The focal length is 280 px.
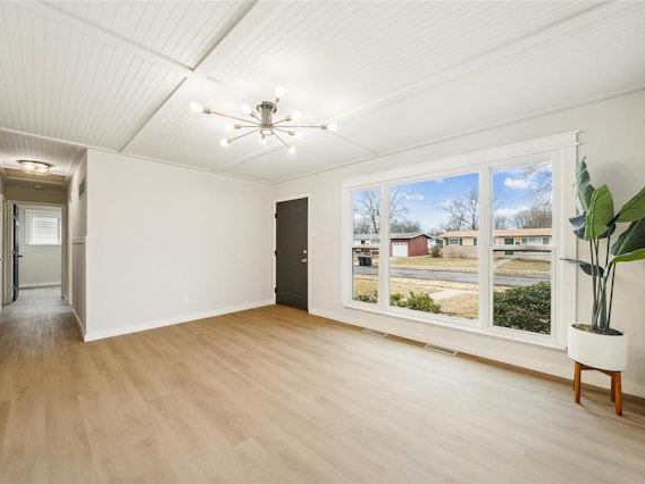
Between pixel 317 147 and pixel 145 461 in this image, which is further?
pixel 317 147

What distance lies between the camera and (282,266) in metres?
5.89

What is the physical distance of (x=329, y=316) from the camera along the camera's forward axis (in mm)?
4939

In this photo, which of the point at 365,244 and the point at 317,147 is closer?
the point at 317,147

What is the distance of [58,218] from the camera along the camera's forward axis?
8.62 m

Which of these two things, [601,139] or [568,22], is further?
[601,139]

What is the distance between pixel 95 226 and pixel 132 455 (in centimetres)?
327

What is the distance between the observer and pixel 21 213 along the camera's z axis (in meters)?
7.98

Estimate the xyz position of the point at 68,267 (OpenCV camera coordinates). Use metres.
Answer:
(-5.45, 0.55, 5.80)

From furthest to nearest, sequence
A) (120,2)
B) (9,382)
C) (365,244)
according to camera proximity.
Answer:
(365,244) → (9,382) → (120,2)

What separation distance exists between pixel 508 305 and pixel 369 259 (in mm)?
1931

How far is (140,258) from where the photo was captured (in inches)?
166

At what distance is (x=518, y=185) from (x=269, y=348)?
11.5 ft

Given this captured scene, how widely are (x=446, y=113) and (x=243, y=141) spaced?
2411 mm

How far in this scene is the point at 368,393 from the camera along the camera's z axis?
8.14 ft

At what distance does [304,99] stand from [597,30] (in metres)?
2.06

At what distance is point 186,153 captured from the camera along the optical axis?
4.07m

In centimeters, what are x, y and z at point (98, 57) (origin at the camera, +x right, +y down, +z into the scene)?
(-164, -135, 198)

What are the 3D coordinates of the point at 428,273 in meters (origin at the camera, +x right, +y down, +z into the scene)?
(1.50, 0.44, 3.99)

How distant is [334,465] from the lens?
5.47 feet

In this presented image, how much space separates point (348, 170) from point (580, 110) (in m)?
2.84

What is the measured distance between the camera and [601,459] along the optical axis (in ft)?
5.81

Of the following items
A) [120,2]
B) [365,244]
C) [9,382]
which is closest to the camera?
[120,2]
